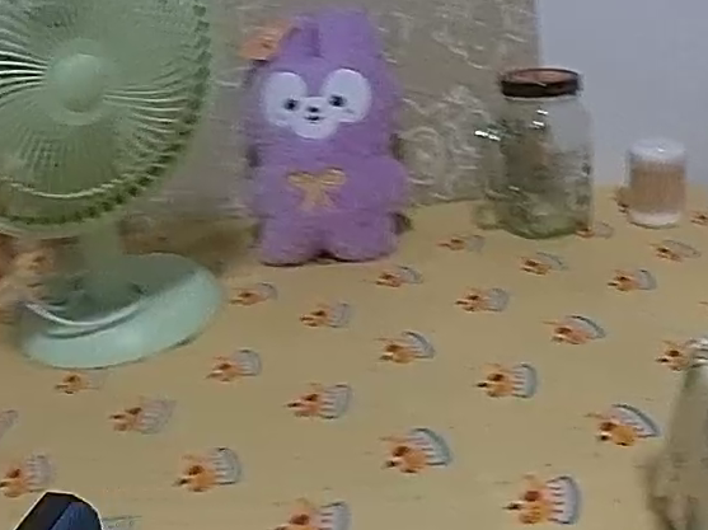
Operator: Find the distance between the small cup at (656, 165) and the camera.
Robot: Roughly 68.8 cm.
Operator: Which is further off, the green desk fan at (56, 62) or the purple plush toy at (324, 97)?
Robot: The purple plush toy.
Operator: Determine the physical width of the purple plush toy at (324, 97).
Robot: Roughly 12.6 cm.
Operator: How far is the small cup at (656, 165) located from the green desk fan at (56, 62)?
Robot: Roughly 50.8 cm.
